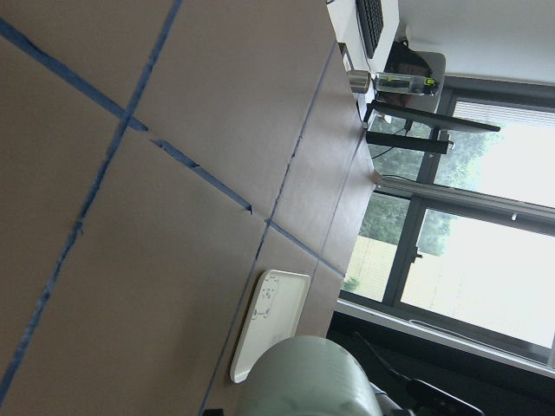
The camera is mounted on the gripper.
Question: Which of the spot at (100, 293) and the spot at (274, 236) is the camera farther from?
Answer: spot at (274, 236)

Question: Which is the more faraway one, the spot at (205, 282) or the spot at (237, 289)?
Answer: spot at (237, 289)

Question: Estimate how far the spot at (203, 213) lies from the spot at (226, 315) in the physical scene. [m] Digits only.
Answer: 0.256

Question: what is distance between the spot at (274, 236) and the spot at (205, 282)
[m] Digits only.
Answer: 0.233

Question: Based on this photo, what's the distance between the spot at (265, 16) and the spot at (237, 289), in m? Digits only.
Answer: 0.481

Question: Need depth of the spot at (226, 315) from the camera. [m] Digits only.
Answer: 0.760

